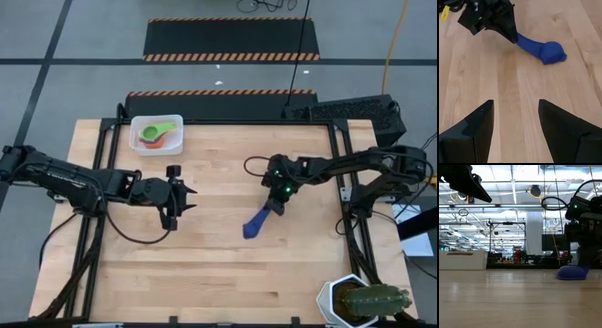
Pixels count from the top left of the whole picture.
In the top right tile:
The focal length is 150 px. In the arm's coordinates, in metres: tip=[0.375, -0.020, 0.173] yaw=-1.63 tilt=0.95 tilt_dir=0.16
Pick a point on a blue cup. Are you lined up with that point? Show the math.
Blue cup: pixel (545, 50)
Spot straight below the gripper: (540, 146)
Gap right in the picture ≈ 0.039 m
Gap up in the picture ≈ 0.183 m
Picture right, in the arm's axes = (cos(yaw), sin(yaw)) = (cos(-1.63), sin(-1.63)) = (-0.059, -0.998)
Picture up, in the arm's axes = (-sin(yaw), cos(yaw)) = (0.998, -0.059)
Move = gap right × picture right + gap up × picture up = 0.039 × (-0.059, -0.998) + 0.183 × (0.998, -0.059) = (0.180, -0.050) m
Target = tip + move = (0.375, -0.020) + (0.180, -0.050) = (0.555, -0.070) m
Length of the move = √(0.180² + (-0.050)²) = 0.187 m
Lined up (within 0.02 m)? 0.187 ≥ 0.02, so no
